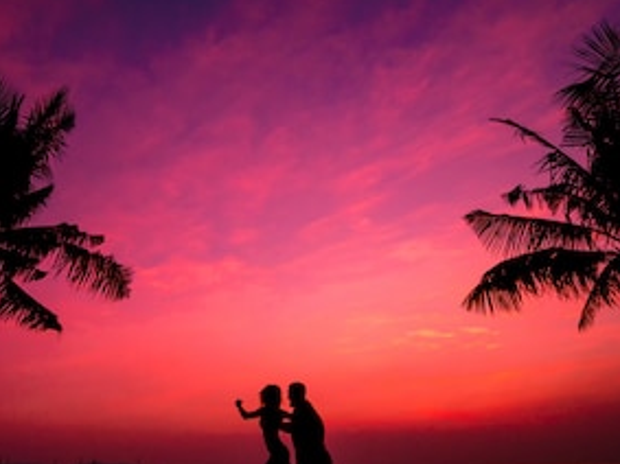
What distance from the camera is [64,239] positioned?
40.7ft

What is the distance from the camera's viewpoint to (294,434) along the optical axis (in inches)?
303

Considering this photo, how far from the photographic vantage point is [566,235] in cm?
1230

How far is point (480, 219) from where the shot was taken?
1266 centimetres

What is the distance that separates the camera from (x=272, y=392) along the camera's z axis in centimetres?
794
